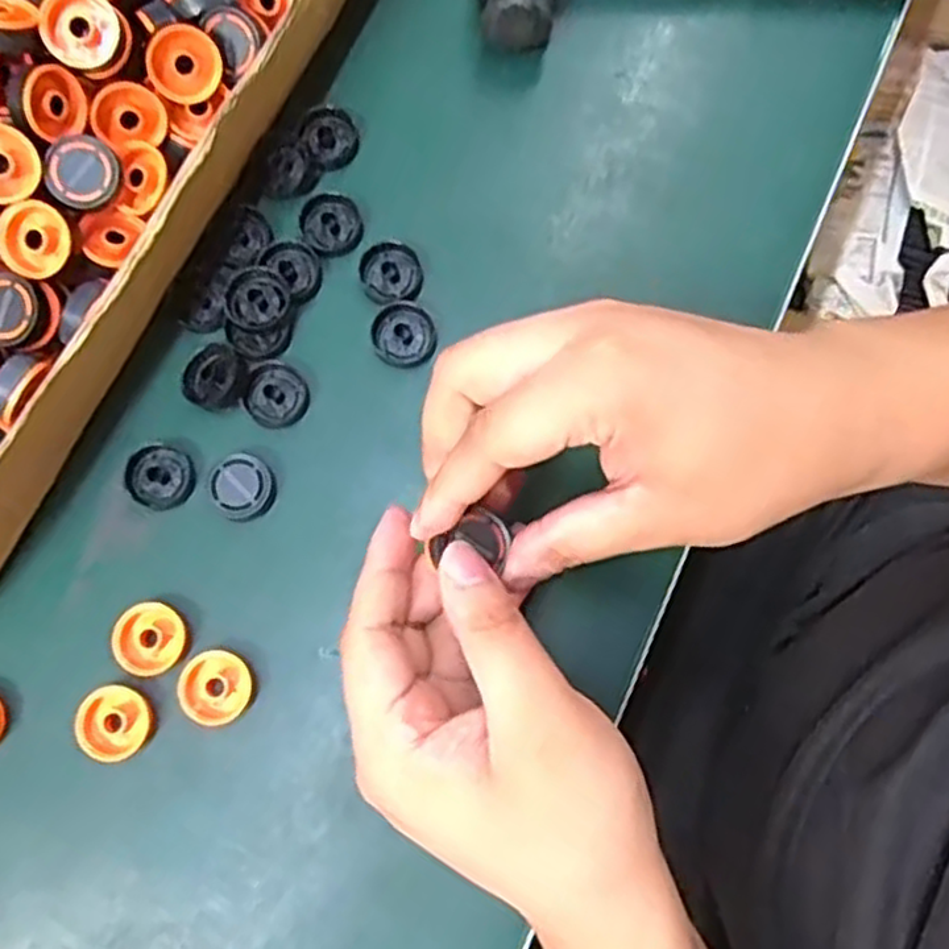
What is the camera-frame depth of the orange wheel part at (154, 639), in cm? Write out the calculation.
Opposite edges: (109, 639), (189, 639)
Actual span parallel to the image plane: about 2.9 cm
Span in the image = 189 - 109 = 80 px
Focal length: about 880 px
Depth = focal length * actual span / span in the image = 880 * 2.9 / 80 = 31.9 cm
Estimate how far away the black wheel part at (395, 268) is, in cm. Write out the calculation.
Opposite edges: (358, 272), (423, 272)
Actual span parallel to the image plane: about 2.6 cm
Span in the image = 423 - 358 = 65 px
Depth = focal length * actual span / span in the image = 880 * 2.6 / 65 = 35.2 cm
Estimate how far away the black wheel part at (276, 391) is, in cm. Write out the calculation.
Opposite edges: (276, 360), (276, 429)
Actual span parallel to the image plane: about 2.7 cm
Span in the image = 429 - 360 = 69 px
Depth = focal length * actual span / span in the image = 880 * 2.7 / 69 = 34.4 cm
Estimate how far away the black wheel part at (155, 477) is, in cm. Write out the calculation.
Opposite edges: (123, 477), (195, 477)
Actual span parallel to the image plane: about 2.7 cm
Span in the image = 195 - 123 = 72 px
Depth = focal length * actual span / span in the image = 880 * 2.7 / 72 = 33.0 cm
